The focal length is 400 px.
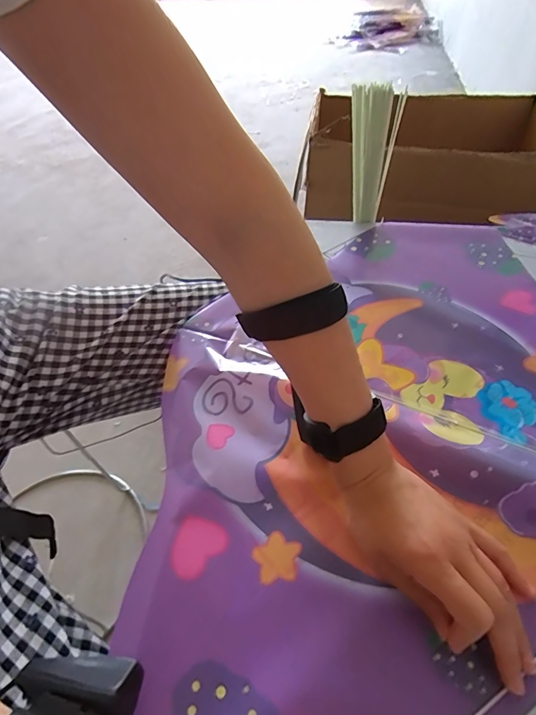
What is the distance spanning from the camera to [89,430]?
0.905 metres

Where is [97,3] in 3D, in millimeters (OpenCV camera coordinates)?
(-71, -147, 166)

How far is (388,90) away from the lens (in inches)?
18.21

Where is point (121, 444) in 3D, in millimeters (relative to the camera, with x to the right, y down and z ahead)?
(-333, 197, 911)

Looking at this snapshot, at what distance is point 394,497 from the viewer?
293mm

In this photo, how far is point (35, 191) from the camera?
174.0cm

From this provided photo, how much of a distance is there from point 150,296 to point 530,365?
44.0 centimetres

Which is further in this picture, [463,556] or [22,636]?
[22,636]

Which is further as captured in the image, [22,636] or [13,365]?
[13,365]

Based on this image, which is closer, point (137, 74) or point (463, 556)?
point (137, 74)

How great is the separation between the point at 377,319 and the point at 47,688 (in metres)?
0.426

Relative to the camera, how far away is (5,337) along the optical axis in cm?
40.1

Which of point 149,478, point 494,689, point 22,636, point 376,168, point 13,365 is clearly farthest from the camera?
point 149,478

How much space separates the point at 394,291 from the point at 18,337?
0.432 m

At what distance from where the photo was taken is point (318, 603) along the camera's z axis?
293 mm

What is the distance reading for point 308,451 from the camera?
375 millimetres

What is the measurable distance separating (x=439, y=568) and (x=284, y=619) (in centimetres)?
11.6

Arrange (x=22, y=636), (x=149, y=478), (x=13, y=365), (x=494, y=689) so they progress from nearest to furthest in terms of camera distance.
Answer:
(x=494, y=689)
(x=22, y=636)
(x=13, y=365)
(x=149, y=478)

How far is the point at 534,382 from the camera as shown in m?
0.406

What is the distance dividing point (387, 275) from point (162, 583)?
43.2 cm

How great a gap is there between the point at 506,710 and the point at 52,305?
0.518 metres

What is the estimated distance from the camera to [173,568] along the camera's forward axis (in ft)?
1.025

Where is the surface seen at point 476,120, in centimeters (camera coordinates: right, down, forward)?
(57.3, -65.1, 110.0)
